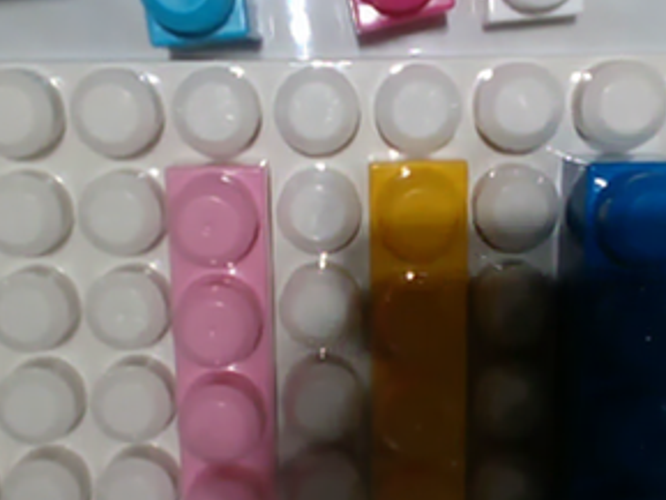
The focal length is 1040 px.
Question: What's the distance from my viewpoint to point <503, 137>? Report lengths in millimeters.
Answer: ~329 mm

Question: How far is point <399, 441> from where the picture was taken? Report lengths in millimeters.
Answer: ~337 mm

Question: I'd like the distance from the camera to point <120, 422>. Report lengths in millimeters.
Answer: ~346 mm

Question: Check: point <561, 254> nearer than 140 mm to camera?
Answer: nope

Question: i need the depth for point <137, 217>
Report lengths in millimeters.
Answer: ~334 mm

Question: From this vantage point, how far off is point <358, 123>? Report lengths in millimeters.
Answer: ~337 mm

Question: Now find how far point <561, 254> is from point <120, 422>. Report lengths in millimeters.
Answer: ~156 mm

